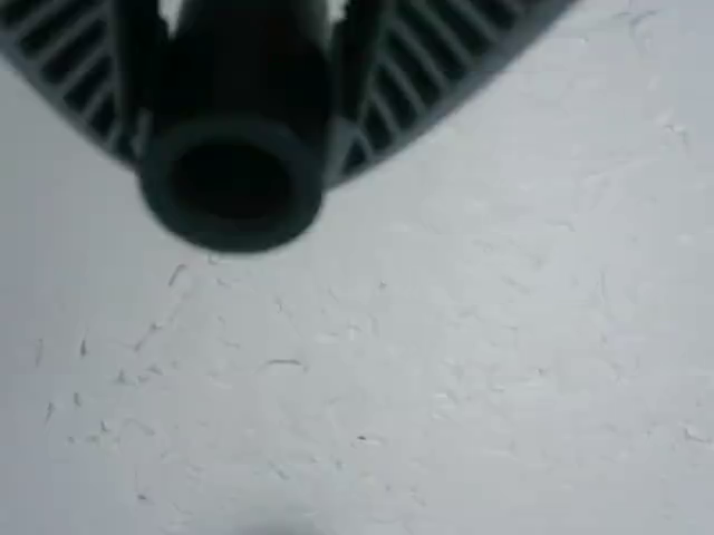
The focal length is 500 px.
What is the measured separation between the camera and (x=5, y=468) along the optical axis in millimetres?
252

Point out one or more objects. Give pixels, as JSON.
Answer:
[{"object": "black sleeve", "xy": [234, 184]}]
